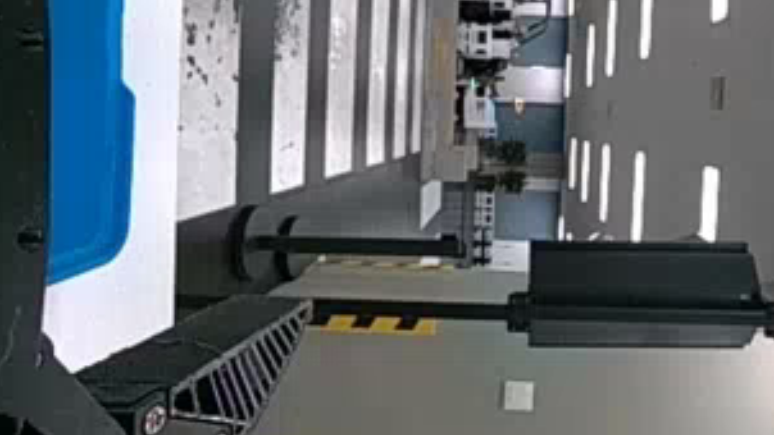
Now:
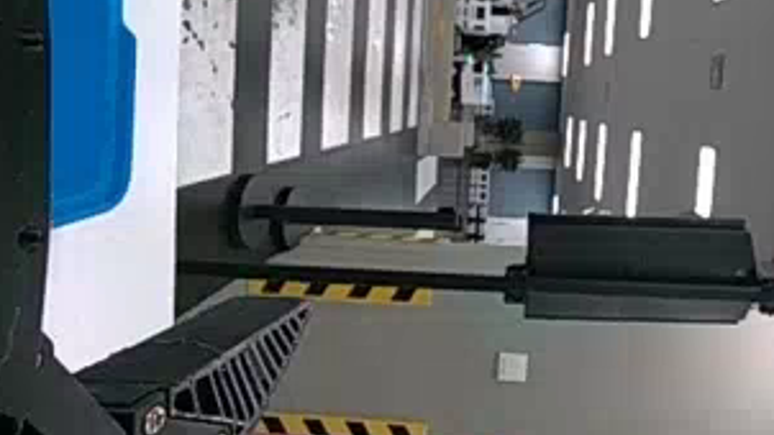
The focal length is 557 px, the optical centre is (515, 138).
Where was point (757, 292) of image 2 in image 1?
[762, 316]
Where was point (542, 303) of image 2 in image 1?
[546, 331]
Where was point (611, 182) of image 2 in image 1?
[616, 203]
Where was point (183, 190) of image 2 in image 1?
[184, 224]
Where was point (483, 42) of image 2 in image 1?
[485, 65]
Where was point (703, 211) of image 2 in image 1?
[707, 233]
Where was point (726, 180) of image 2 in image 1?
[730, 200]
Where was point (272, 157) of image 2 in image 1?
[276, 187]
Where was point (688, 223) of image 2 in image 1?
[689, 247]
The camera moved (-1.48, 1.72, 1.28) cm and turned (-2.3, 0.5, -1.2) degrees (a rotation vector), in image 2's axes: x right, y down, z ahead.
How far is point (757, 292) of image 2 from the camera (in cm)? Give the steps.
Same point in image 1: (762, 316)
Lens distortion: small
Without the rotation = (762, 316) rotated by (2.3, -0.5, 1.2) degrees = (750, 296)
Parallax in x = 750 − 757 = -7 px, too small to triangulate
Depth ≈ 165.3 cm
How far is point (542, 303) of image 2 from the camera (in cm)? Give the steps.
Same point in image 1: (546, 331)
Lens distortion: small
Without the rotation = (546, 331) rotated by (2.3, -0.5, 1.2) degrees = (537, 307)
Parallax in x = 537 − 542 = -5 px, too small to triangulate
Depth ≈ 174.7 cm
